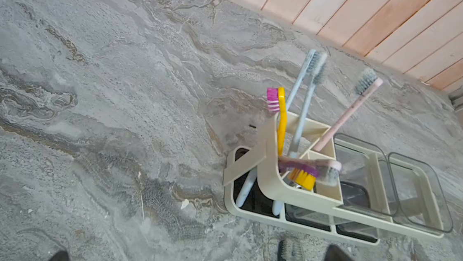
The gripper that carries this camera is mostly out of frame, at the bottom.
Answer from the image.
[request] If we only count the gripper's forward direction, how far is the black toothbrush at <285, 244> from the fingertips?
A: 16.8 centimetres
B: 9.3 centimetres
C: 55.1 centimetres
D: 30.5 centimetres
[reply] A: 16.8 centimetres
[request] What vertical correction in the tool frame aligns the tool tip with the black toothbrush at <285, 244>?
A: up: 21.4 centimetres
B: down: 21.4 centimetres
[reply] B: down: 21.4 centimetres
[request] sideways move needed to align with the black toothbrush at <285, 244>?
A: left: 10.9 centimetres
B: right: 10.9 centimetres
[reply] B: right: 10.9 centimetres
